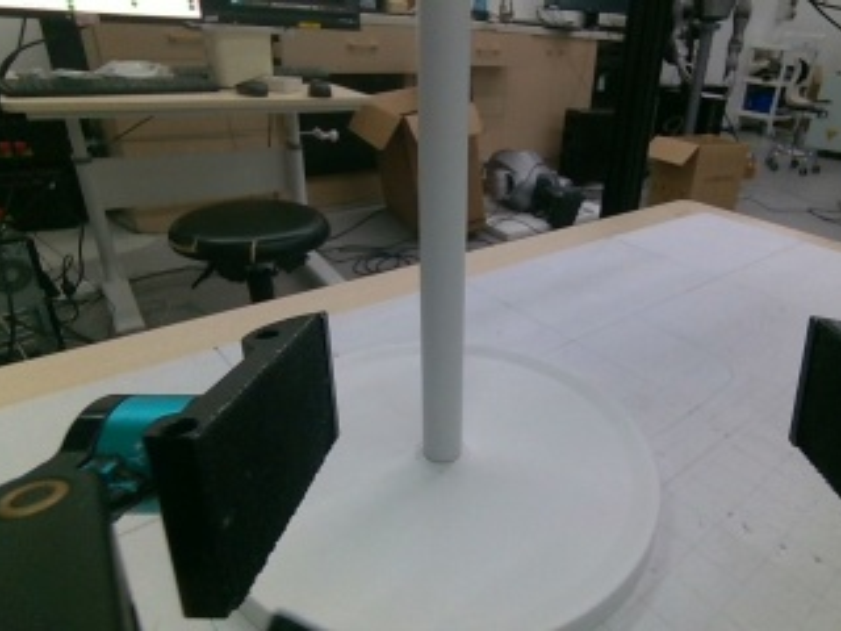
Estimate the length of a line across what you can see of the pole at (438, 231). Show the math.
Physical span ~ 1.8 cm
Edge pixels: (419, 231), (466, 231)
Span in pixels = 466 - 419 = 47 px
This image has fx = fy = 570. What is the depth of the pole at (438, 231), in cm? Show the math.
Distance = focal length * physical span / span in pixels = 570 * 1.8 / 47 = 21.8 cm
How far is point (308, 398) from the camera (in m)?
0.089
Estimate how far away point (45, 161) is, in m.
2.072
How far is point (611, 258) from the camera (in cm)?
57.5
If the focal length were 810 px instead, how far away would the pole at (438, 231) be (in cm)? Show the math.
Distance = focal length * physical span / span in pixels = 810 * 1.8 / 47 = 31.0 cm
